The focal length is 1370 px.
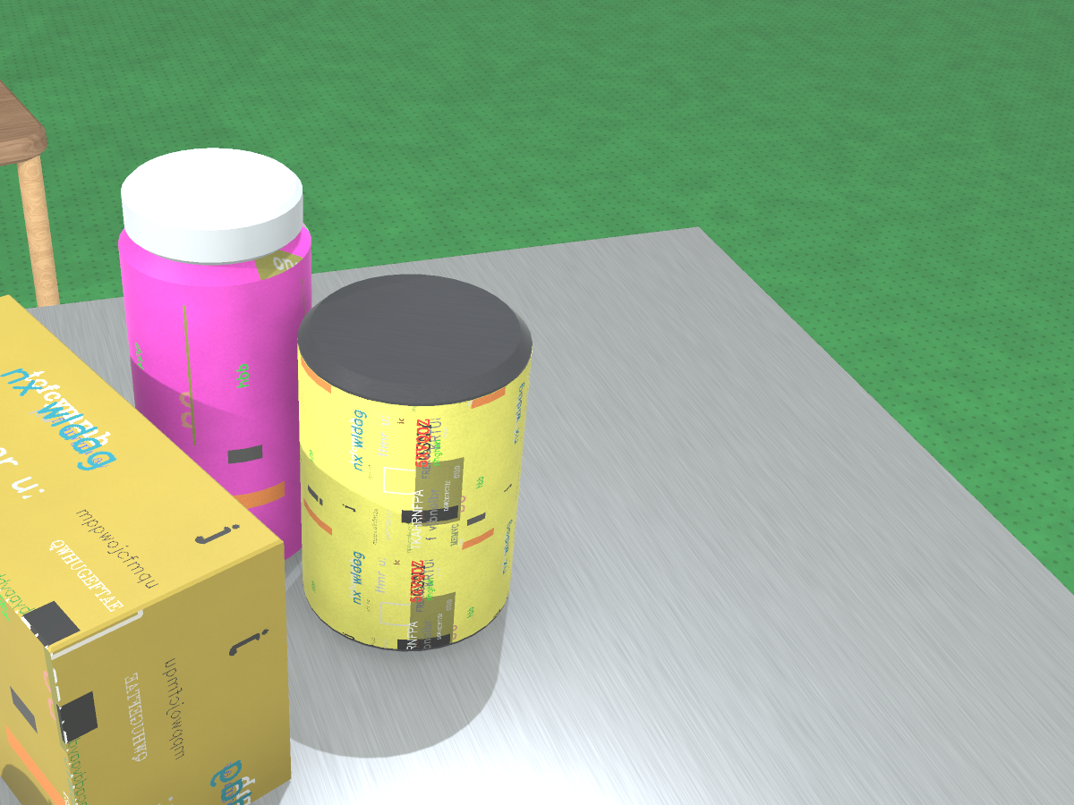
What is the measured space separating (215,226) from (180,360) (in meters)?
0.05

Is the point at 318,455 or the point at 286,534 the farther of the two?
the point at 286,534

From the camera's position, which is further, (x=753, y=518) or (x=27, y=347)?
(x=753, y=518)

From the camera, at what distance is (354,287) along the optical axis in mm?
447

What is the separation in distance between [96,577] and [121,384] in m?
0.25

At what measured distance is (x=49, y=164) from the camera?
2602 mm

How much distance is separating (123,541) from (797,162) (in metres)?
2.67

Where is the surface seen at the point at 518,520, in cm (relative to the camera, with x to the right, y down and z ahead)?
(-0.7, 4.5, 52.9)

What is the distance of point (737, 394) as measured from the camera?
614 mm

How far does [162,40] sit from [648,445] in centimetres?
287.8

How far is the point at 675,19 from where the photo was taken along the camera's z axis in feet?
11.76

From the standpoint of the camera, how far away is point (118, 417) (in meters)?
0.40

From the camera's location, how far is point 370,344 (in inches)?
16.52

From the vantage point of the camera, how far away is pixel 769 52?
343.4 cm

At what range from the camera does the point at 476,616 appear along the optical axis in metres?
0.47

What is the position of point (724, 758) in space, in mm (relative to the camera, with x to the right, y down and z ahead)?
(60, 114, 439)

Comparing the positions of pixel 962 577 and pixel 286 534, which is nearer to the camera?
pixel 286 534
